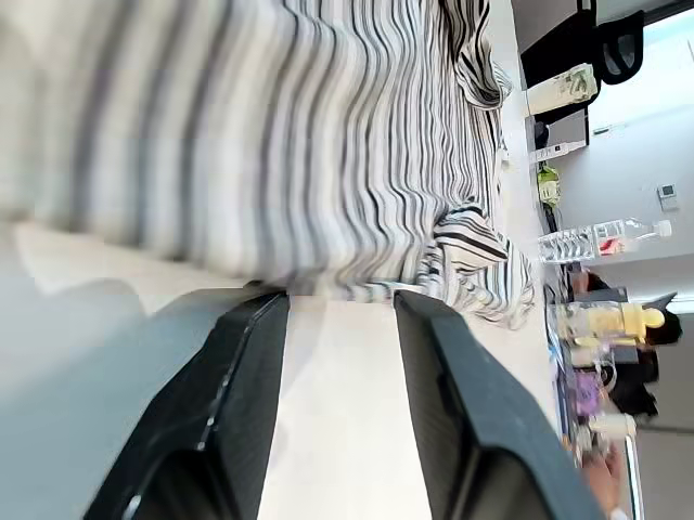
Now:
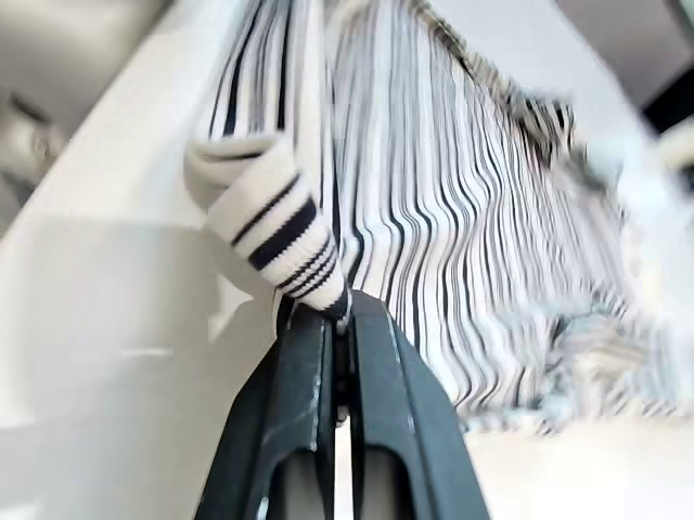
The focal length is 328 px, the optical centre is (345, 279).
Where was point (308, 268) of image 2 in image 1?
moved
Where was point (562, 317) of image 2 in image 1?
[442, 203]
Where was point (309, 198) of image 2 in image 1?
moved
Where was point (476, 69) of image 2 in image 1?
out of view
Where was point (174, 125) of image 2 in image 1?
out of view
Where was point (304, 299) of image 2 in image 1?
moved
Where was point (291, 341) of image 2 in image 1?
on the gripper
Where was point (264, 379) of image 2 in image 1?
on the gripper
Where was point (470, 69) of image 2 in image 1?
out of view
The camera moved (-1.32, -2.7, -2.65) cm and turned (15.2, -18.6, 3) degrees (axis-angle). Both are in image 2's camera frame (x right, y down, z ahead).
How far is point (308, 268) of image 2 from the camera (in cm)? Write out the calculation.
In image 1: it moved, so can't triangulate
Depth ~ 6.9 cm
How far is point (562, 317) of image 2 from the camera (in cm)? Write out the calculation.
In image 1: (442, 203)
Lens distortion: small
Without the rotation = (442, 203) rotated by (-15.2, 18.6, -3) degrees = (568, 278)
Disparity in y = 278 - 317 = -39 px
Pixels from centre = 278 - 279 = -1 px
Depth = (focal length * move down - pixels from centre * move ahead) / disparity = (328 * (-2.7) - (-1) * (-2.65)) / (-39) = (-885.6 - 2.65) / (-39) = -888.25 / (-39) = 22.8 cm
